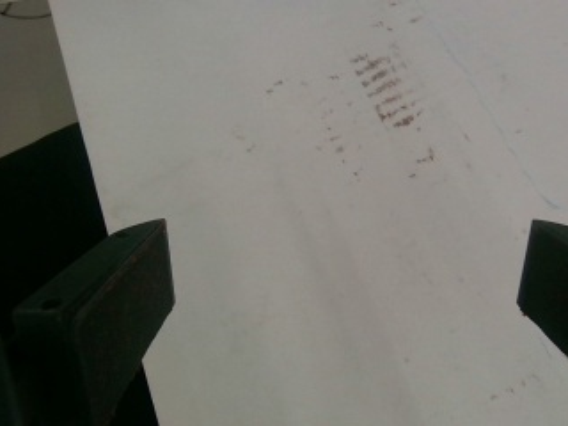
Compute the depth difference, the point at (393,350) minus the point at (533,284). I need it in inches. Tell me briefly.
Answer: 6 inches more distance.
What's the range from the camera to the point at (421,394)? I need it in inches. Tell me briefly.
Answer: Somewhere near 9 inches.
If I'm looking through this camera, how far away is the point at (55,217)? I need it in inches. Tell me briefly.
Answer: 20 inches.
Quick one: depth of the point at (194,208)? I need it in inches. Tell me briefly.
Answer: I'd estimate 12 inches.
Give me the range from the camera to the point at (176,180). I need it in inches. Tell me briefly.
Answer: Roughly 12 inches.
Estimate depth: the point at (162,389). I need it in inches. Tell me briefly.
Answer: 10 inches from the camera.
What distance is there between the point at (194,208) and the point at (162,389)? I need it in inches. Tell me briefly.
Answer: Around 5 inches, point to point.
